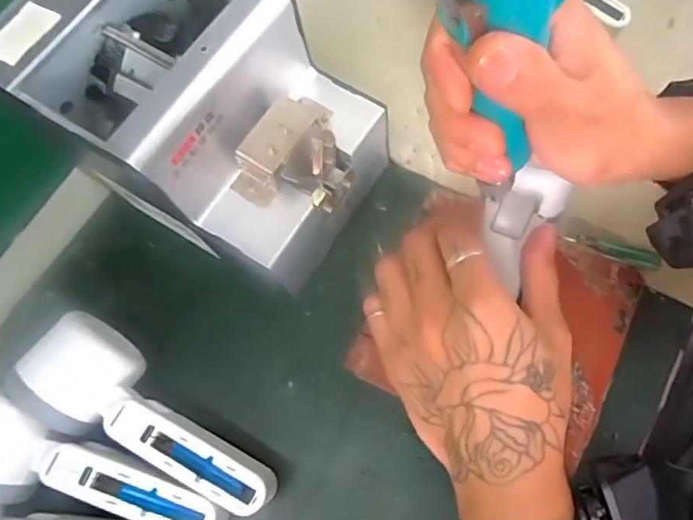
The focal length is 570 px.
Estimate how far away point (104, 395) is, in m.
0.306
